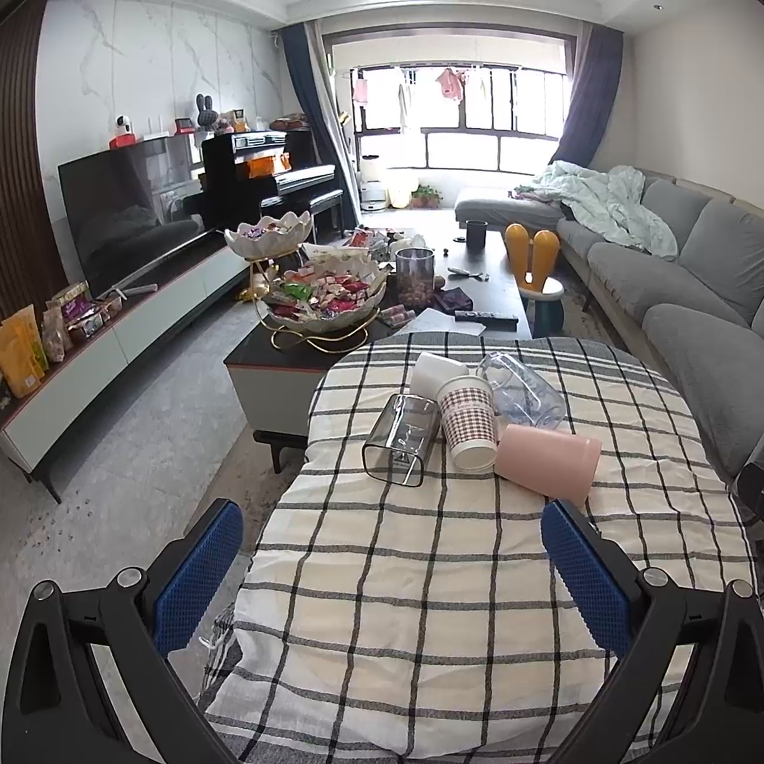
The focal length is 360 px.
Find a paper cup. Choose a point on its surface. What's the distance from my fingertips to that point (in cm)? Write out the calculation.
Where the fingertips would meet: at (392, 493), depth ≈ 13.1 cm
Paper cup: at (466, 401), depth ≈ 39.7 cm
Forward = object depth - fingertip depth = 39.7 - 13.1 = 26.6 cm
Right of the fingertips ≈ 8.2 cm
Down from the fingertips ≈ -3.3 cm
Total distance = sqrt(forward^2 + right^2 + down^2) = sqrt(26.6^2 + 8.2^2 + (-3.3)^2) = 28.0 cm
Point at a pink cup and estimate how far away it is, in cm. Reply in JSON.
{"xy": [550, 462], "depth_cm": 33.2}
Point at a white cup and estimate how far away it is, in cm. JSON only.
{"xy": [433, 369], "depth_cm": 44.2}
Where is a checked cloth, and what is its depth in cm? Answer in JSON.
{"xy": [397, 622], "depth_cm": 26.9}
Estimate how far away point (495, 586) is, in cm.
29.0
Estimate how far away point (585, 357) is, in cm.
55.5
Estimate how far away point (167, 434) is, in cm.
118.2
